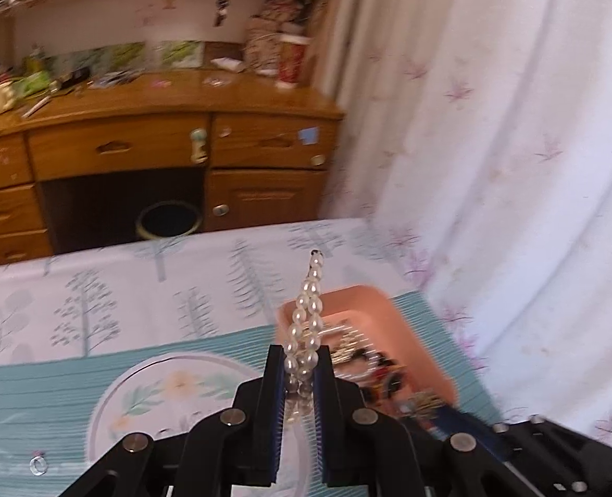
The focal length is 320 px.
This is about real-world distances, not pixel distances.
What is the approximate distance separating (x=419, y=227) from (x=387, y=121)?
0.263m

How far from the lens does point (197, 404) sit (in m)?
0.261

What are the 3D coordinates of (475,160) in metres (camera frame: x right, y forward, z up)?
(0.301, 0.497, 0.160)

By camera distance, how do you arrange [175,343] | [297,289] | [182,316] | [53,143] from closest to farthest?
[175,343], [182,316], [297,289], [53,143]

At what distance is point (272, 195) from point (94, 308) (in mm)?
676

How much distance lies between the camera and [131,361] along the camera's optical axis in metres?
0.275

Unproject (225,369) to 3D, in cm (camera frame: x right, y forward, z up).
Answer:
(-8.0, 29.7, -12.1)

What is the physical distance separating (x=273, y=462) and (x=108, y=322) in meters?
0.318

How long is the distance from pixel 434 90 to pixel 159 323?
1.927 feet

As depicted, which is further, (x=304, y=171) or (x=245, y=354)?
(x=304, y=171)

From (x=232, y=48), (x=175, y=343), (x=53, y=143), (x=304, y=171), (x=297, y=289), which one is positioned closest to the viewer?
(x=175, y=343)

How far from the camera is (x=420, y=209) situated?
0.659 m

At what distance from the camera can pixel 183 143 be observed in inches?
28.72

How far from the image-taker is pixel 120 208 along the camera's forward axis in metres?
0.788

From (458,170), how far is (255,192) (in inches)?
22.14

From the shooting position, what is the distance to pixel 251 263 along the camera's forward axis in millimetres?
418

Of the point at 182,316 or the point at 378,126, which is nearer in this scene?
the point at 182,316

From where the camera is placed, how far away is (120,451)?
0.186ft

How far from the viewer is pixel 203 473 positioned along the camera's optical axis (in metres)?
0.054

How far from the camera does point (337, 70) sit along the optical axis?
868 mm

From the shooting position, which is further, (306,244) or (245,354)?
(306,244)

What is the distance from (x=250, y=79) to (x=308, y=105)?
0.976 ft

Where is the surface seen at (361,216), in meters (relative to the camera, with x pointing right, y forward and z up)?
(0.148, 0.847, 0.086)
